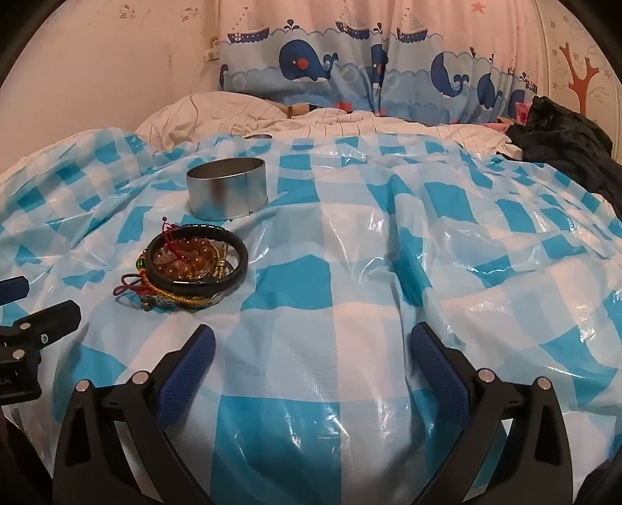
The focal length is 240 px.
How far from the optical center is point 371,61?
29.95 inches

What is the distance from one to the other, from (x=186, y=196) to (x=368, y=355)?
29.8 centimetres

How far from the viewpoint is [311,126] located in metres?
0.740

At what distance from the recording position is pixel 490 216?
0.214 meters

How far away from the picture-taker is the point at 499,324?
0.331 feet

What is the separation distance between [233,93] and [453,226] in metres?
1.158

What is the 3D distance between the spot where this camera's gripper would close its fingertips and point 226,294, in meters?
0.069

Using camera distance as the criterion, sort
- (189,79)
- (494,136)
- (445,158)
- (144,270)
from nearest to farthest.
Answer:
(144,270)
(445,158)
(494,136)
(189,79)

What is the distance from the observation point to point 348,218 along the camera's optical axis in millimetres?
197

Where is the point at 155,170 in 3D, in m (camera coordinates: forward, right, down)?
(0.500, -0.416, -0.239)

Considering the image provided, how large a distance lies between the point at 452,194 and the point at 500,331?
174mm

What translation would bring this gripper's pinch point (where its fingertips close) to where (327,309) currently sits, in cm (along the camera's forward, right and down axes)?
(0.1, 0.7, -1.0)

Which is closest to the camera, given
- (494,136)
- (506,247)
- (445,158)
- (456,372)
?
(456,372)

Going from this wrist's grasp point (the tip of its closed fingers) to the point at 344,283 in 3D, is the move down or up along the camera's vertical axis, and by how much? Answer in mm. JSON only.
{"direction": "up", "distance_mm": 22}

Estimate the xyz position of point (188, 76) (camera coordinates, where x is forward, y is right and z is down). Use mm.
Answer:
(853, -660, -978)

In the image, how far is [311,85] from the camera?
2.893 ft

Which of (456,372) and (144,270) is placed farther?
(144,270)

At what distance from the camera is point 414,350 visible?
0.100m

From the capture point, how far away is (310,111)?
911 millimetres

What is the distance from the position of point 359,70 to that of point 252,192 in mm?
983

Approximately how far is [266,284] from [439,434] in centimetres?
13.7

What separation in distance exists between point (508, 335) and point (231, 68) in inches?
49.78

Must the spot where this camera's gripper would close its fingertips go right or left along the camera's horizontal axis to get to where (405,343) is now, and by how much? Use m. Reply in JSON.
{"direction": "right", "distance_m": 0.046}

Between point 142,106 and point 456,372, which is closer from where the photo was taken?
point 456,372

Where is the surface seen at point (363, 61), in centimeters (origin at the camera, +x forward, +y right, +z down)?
(77.3, 22.4, -88.4)

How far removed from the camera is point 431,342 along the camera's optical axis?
88 millimetres

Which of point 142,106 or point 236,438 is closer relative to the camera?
point 236,438
